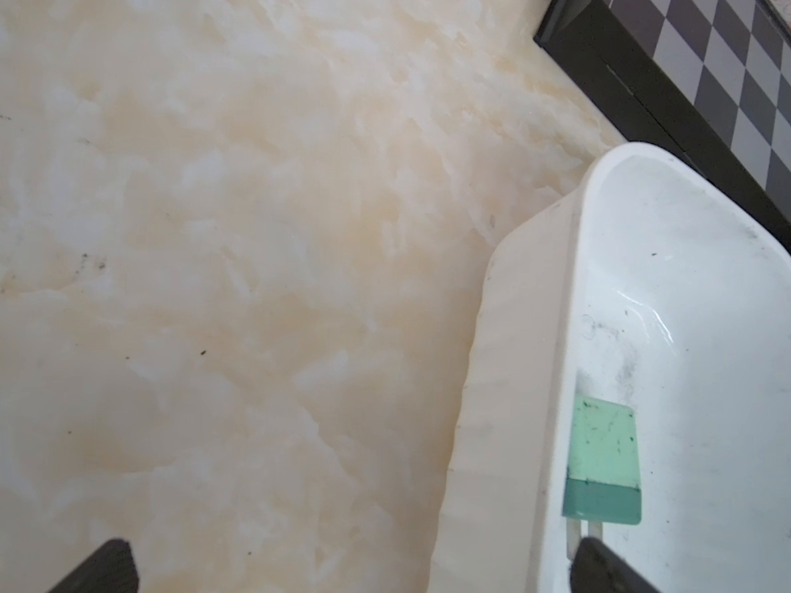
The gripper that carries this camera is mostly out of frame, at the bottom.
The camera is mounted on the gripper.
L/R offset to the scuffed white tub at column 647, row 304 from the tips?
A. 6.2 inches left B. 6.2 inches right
B
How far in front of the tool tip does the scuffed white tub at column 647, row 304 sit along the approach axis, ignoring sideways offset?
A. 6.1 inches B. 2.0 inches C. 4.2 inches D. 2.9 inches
A
